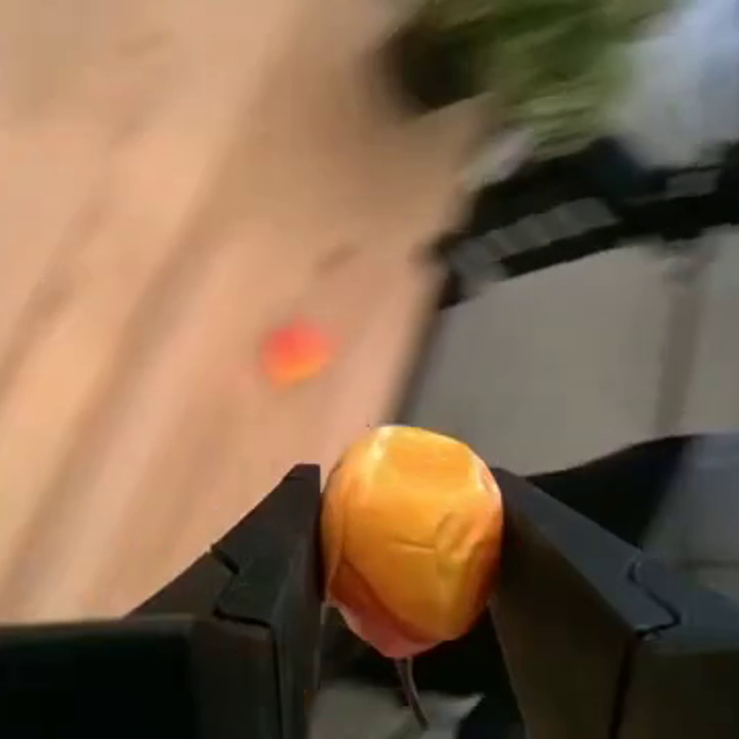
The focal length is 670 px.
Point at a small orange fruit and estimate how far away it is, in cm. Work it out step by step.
Position in the image: (413, 538)
Edges: (322, 501), (483, 606)
Apparent size = sqrt((483 - 322)^2 + (606 - 501)^2) = 192 px
Real size ≈ 2.6 cm
Depth = focal length * real size / apparent size = 670 * 2.6 / 192 = 9.1 cm
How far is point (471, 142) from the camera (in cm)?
56.5
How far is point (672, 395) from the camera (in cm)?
233.3
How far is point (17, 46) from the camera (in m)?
0.350
